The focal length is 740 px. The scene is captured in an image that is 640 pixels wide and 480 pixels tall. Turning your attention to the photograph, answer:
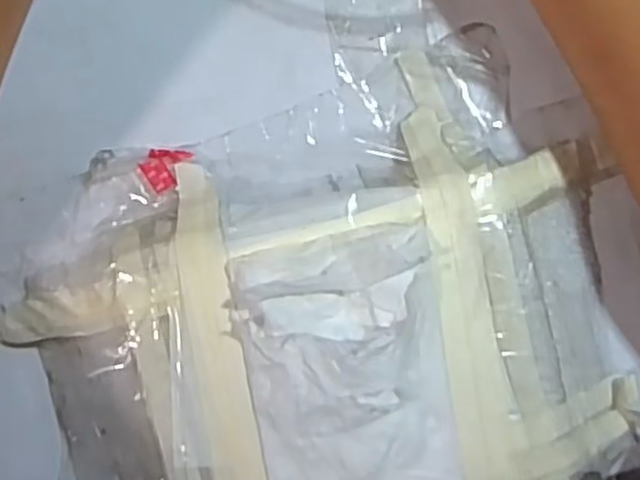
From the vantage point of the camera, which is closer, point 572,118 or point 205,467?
point 205,467

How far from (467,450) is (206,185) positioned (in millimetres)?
153

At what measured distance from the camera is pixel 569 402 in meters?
0.314

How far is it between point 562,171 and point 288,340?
0.139 m

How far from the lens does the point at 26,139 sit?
31.2cm

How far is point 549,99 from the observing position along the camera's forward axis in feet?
1.078

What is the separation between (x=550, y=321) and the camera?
0.309m

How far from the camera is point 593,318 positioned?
0.330 meters

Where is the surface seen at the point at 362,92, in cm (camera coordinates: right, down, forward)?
(1.9, -6.5, 32.3)

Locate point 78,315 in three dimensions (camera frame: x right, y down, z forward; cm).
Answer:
(-10.0, 3.1, 30.5)

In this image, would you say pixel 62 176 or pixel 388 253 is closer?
pixel 388 253

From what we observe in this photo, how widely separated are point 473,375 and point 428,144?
0.320 ft

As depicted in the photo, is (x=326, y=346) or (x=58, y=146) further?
(x=58, y=146)

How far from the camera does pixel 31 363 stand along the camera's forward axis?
1.047 ft

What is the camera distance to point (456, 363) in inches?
11.79

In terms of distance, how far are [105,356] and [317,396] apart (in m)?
0.089

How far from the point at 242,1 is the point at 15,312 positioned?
166 millimetres

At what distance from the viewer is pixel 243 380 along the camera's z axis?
293 millimetres

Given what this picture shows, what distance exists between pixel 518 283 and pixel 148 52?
0.603 ft

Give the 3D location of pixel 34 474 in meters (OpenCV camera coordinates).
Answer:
(-0.125, 0.102, 0.322)

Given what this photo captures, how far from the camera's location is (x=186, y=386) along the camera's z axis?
0.294m
